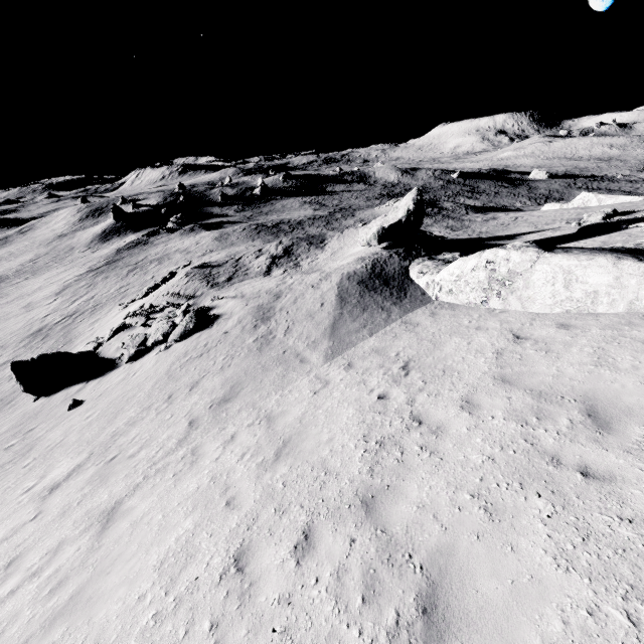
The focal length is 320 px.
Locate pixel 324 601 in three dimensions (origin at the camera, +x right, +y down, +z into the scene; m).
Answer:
(0.03, 3.55, 4.10)

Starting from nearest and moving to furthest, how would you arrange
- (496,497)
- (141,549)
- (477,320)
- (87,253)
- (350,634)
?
(350,634) → (496,497) → (141,549) → (477,320) → (87,253)

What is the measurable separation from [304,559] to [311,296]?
1144 centimetres

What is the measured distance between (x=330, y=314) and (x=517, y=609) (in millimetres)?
10719

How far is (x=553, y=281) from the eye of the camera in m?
9.55

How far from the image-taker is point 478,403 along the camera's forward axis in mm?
6691

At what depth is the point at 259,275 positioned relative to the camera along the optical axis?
2459cm

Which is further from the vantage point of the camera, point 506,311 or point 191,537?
point 506,311

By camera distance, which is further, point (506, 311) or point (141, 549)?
point (506, 311)

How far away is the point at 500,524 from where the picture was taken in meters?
4.23

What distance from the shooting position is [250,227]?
4919 centimetres

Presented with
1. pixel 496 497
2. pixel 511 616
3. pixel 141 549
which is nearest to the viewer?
pixel 511 616

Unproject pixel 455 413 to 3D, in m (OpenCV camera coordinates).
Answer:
(2.75, 1.88, 6.64)

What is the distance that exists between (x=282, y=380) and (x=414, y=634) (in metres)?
7.93

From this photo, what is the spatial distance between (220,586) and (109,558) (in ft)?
9.61

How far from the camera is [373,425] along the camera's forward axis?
7188mm

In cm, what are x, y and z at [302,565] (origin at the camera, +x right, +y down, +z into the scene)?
(-28, 351, 466)

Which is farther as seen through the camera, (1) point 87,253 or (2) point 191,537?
(1) point 87,253

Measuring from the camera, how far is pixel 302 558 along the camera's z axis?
4.75m

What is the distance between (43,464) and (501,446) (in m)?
14.0

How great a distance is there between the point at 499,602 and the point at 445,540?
87 centimetres

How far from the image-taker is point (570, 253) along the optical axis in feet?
32.3

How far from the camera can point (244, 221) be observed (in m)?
64.2
